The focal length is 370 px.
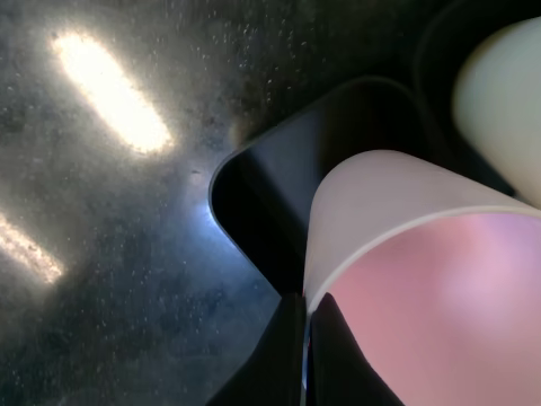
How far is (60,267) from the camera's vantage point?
0.20 m

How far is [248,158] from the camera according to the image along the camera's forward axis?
18.1 cm

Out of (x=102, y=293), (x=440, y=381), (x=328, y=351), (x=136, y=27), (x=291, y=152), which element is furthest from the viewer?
(x=102, y=293)

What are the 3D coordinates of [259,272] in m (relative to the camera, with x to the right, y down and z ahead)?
(-0.006, 0.039, 0.209)

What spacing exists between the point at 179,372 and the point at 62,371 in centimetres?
7.0

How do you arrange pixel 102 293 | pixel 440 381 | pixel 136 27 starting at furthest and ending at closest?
1. pixel 102 293
2. pixel 136 27
3. pixel 440 381

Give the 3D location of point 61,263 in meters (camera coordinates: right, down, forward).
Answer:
(-0.111, 0.032, 0.199)

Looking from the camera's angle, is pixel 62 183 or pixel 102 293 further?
pixel 102 293

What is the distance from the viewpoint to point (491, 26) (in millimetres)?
162

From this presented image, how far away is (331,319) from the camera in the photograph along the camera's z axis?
0.269ft

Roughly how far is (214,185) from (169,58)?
0.06 meters

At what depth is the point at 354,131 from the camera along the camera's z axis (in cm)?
17.8

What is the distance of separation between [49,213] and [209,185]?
0.268 ft

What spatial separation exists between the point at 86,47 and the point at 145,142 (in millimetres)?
46

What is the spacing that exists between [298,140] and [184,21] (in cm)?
7.2

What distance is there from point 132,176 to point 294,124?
8.3 cm

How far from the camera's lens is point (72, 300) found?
209mm

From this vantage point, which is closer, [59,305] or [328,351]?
[328,351]

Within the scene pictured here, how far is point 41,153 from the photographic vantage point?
0.575 feet

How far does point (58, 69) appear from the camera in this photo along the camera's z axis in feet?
0.53

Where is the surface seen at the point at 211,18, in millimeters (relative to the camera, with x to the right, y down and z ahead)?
(-25, -78, 156)

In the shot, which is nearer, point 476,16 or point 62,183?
point 476,16

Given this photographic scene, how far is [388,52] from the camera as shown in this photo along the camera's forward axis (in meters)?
0.17
